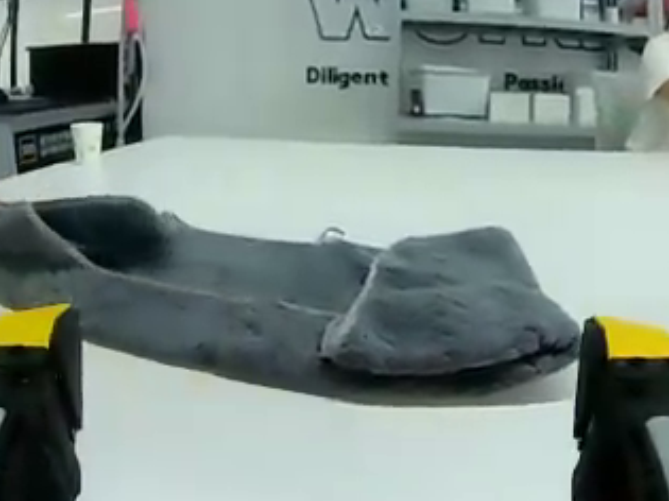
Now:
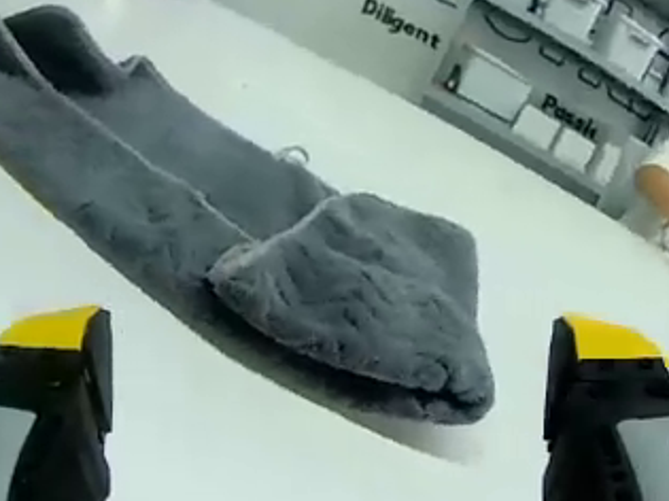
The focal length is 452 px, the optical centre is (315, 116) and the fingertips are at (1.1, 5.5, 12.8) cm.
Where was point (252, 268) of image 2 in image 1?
[352, 332]
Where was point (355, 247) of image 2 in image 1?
[419, 280]
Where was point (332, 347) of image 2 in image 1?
[442, 358]
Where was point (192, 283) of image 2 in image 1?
[313, 364]
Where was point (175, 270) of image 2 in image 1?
[295, 361]
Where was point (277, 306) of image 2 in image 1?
[387, 351]
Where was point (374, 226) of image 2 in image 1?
[424, 259]
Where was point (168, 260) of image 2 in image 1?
[286, 356]
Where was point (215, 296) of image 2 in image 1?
[336, 365]
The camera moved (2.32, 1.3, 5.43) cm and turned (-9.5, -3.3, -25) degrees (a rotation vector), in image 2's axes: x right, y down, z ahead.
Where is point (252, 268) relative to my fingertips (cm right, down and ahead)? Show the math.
Match in image 1: (352, 332)
Lens distortion: large, but it mostly cancels out here
Corrected for the turn = (352, 332) rotated by (9.5, 3.3, 25) degrees = (301, 249)
Parallax in x = 301 − 252 = 49 px
Pixels from centre = 301 − 315 = -14 px
Depth = (focal length × move right − pixels from centre × move ahead) ÷ parallax = (452 × 2.32 − (-14) × 5.43) ÷ 49 = (1048.64 − (-76.02)) ÷ 49 = 1124.66 ÷ 49 = 23.0 cm
Right of the camera ≈ -3.4 cm
Down from the camera ≈ 8.1 cm
Offset = (right, down, depth) − fingertips = (-3.4, 8.1, 23.0) − (1.1, 5.5, 12.8) = (-4.5, 2.6, 10.2) cm
Between the fingers? no
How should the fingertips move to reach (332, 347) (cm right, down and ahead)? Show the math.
Match in image 1: (442, 358)
Lens distortion: too large to triangulate
Depth ≈ 19.9 cm
Right of the camera ≈ 0.8 cm
Down from the camera ≈ 11.2 cm
Offset = (right, down, depth) − fingertips = (0.8, 11.2, 19.9) − (1.1, 5.5, 12.8) = (-0.3, 5.7, 7.1) cm
Between the fingers? no
